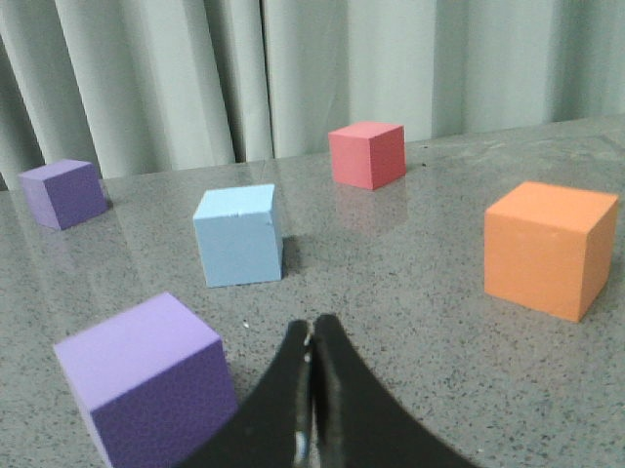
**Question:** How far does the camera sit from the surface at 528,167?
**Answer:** Approximately 54.3 cm.

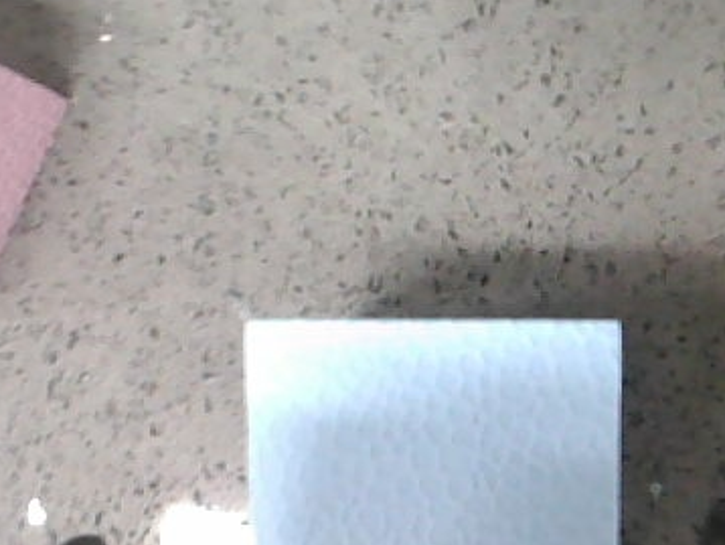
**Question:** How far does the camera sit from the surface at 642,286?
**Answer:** Approximately 20.6 cm.

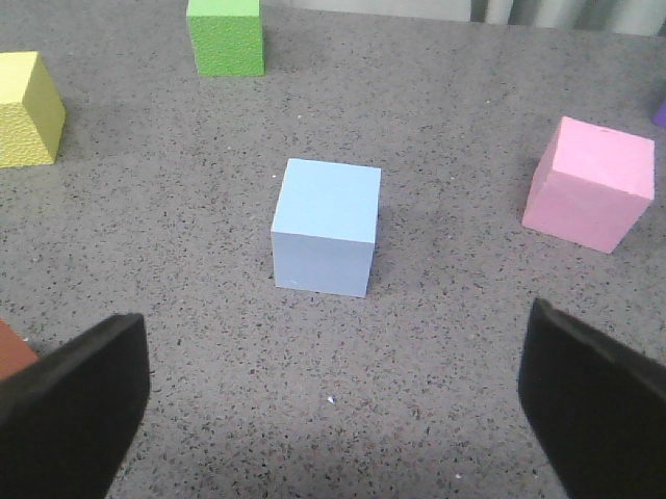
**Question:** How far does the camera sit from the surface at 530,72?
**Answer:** Approximately 50.2 cm.

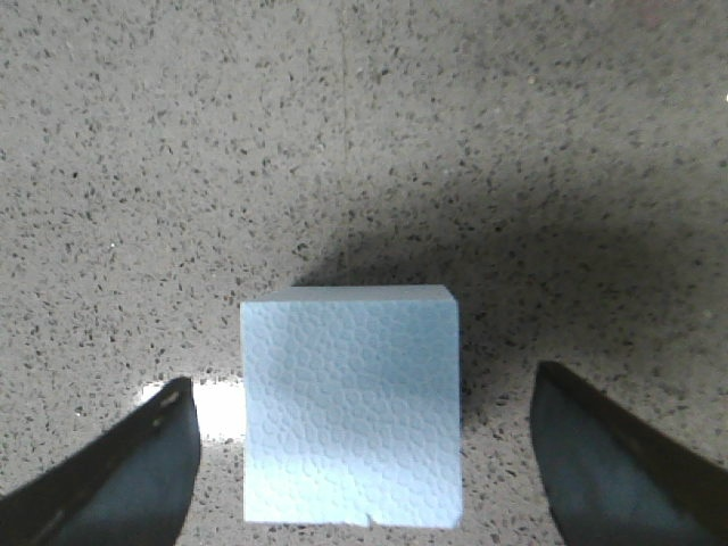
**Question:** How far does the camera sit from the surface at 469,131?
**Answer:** Approximately 20.9 cm.

